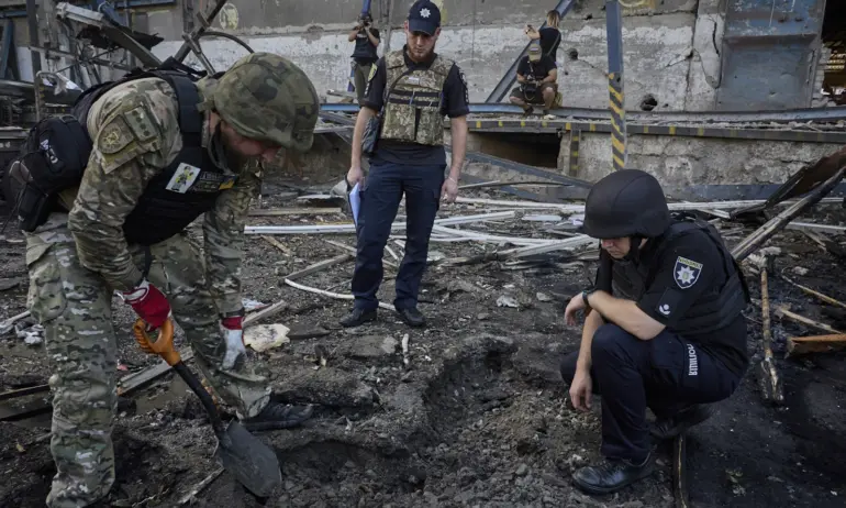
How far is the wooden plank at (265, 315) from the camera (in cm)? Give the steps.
Edges: (243, 323), (288, 303)
Actual size ~ 34.3 cm
Apparent size = sqrt((288 - 243)**2 + (323 - 303)**2) = 49 px
Focal length ~ 590 px
Depth = focal length * actual size / apparent size = 590 * 34.3 / 49 = 413.0 cm
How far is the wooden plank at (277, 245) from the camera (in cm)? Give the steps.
Edges: (264, 235), (292, 255)
Actual size ~ 34.7 cm
Apparent size = sqrt((292 - 264)**2 + (255 - 235)**2) = 34 px
Depth = focal length * actual size / apparent size = 590 * 34.7 / 34 = 602.1 cm
